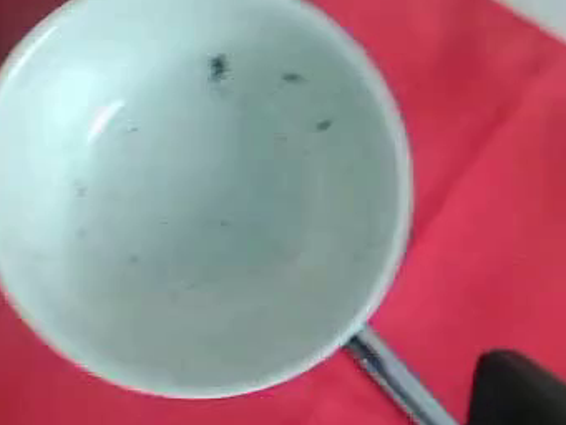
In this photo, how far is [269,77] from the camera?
0.909ft

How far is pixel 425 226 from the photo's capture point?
0.291m

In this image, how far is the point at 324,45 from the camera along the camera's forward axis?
0.249 m

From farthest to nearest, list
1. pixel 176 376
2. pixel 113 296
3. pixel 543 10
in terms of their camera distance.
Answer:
pixel 543 10 > pixel 113 296 > pixel 176 376

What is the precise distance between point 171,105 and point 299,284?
77mm

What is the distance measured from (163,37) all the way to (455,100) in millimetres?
105

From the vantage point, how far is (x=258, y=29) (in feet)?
0.851

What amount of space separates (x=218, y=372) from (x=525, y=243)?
0.121 m

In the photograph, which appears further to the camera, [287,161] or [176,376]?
[287,161]

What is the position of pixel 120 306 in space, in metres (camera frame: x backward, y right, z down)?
(-0.264, -0.053, 0.031)

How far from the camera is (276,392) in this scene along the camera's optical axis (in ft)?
0.931

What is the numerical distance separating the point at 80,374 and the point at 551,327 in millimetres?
162

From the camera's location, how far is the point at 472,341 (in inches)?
11.37

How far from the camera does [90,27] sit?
0.805 ft

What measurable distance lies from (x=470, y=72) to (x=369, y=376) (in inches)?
4.40

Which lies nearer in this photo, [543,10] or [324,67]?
[324,67]

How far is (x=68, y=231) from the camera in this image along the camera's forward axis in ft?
0.890

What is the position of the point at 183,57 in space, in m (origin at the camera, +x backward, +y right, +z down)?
(-0.275, -0.034, -0.053)

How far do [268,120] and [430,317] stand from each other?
8.8 centimetres

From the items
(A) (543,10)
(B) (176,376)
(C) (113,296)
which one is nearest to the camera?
(B) (176,376)

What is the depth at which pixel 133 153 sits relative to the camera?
0.926ft

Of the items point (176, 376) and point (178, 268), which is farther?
point (178, 268)

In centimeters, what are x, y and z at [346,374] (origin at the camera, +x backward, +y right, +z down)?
(-28.5, 2.1, 5.5)
